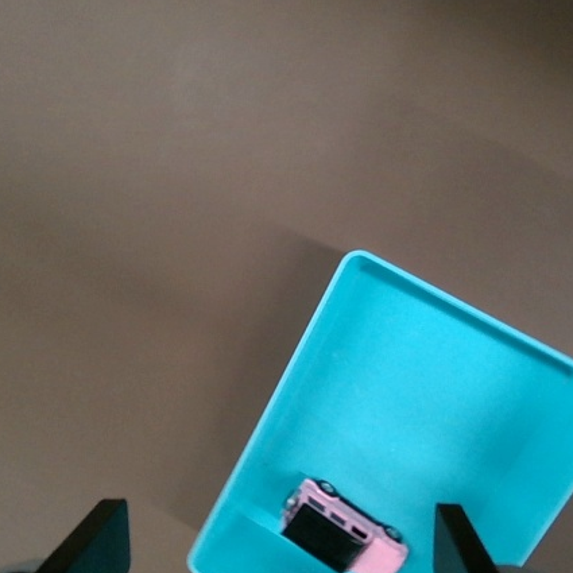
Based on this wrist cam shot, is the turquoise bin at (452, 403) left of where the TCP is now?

no

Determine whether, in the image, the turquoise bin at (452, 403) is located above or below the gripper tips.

above

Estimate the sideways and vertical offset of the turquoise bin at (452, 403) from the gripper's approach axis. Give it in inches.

right: 5.5 inches / down: 2.2 inches

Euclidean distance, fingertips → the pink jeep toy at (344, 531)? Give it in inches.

13.9 inches

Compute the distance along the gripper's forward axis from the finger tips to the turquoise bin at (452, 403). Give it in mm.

332 millimetres

